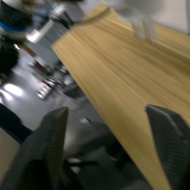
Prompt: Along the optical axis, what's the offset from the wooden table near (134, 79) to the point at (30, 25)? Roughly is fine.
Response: About -9 centimeters

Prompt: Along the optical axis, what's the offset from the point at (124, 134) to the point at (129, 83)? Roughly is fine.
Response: About 5 centimeters

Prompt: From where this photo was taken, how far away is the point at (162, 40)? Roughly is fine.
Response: About 41 centimeters

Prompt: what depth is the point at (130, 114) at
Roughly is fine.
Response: About 36 centimeters

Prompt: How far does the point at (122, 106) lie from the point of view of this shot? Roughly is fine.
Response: About 38 centimeters

